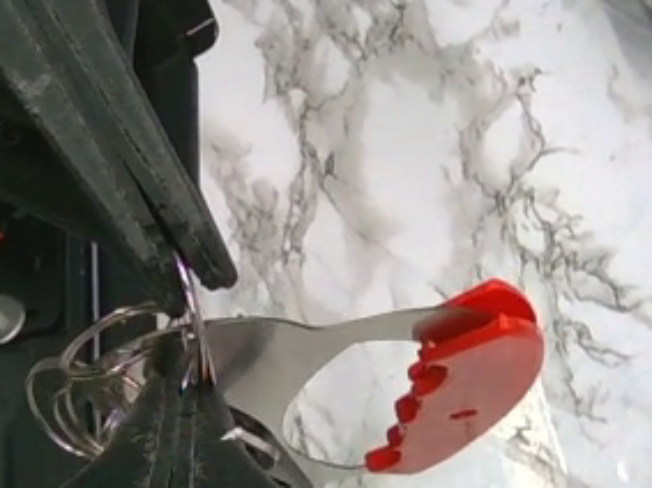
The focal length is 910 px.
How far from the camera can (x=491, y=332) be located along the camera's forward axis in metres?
0.157

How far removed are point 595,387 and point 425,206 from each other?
124mm

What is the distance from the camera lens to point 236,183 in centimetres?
50.1

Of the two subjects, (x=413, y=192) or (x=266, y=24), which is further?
(x=266, y=24)

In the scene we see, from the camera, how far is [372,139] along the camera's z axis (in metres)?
0.501

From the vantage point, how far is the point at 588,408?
16.19 inches

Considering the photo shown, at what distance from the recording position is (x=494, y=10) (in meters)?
0.534

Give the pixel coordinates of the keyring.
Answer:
(81, 380)

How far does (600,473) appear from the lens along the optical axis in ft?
1.301

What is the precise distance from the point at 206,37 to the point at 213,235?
8.0 centimetres

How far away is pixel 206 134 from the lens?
52.1 centimetres

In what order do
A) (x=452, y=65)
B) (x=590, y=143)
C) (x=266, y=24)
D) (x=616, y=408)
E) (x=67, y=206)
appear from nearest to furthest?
(x=67, y=206) → (x=616, y=408) → (x=590, y=143) → (x=452, y=65) → (x=266, y=24)

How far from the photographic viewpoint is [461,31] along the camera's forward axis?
1.740ft

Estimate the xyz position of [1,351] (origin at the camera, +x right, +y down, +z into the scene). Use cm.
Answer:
(-17.3, 5.7, 46.4)

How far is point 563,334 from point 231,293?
0.532 ft

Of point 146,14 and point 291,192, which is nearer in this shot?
point 146,14

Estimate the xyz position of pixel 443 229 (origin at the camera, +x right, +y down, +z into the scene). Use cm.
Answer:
(5.8, -0.7, 46.7)
